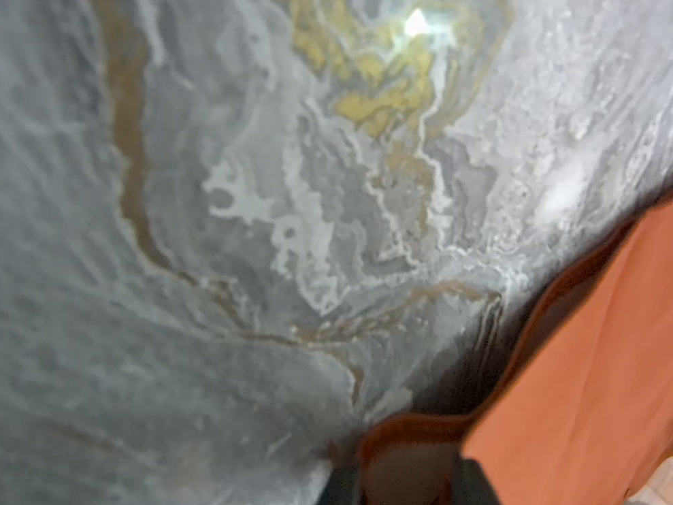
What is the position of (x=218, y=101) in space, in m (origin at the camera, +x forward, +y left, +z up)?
(0.054, 0.013, 0.016)

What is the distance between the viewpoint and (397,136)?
69 millimetres

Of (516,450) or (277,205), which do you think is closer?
(277,205)

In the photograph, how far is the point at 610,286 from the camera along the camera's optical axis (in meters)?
0.130

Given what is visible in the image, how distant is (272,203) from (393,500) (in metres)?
0.070

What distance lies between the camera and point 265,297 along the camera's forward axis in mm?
72

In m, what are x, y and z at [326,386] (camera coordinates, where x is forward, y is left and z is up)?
(0.090, 0.001, -0.024)

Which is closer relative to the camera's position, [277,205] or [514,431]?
[277,205]

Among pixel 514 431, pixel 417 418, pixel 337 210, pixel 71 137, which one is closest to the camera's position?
pixel 71 137

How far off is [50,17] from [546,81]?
2.90 inches

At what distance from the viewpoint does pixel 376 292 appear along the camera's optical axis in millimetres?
84

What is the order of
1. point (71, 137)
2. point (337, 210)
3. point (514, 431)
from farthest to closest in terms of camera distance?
point (514, 431), point (337, 210), point (71, 137)

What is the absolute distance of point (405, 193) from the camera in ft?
0.247

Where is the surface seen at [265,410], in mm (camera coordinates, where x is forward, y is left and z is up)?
(85, 12, -26)

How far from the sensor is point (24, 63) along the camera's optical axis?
0.149 ft

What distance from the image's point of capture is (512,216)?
9.4cm

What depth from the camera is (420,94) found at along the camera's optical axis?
67 mm

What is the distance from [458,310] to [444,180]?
0.034 metres

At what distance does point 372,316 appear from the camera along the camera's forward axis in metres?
0.087

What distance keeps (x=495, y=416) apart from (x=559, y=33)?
3.43 inches

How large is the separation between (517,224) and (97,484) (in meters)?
0.086

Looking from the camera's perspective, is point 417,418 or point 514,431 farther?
point 514,431
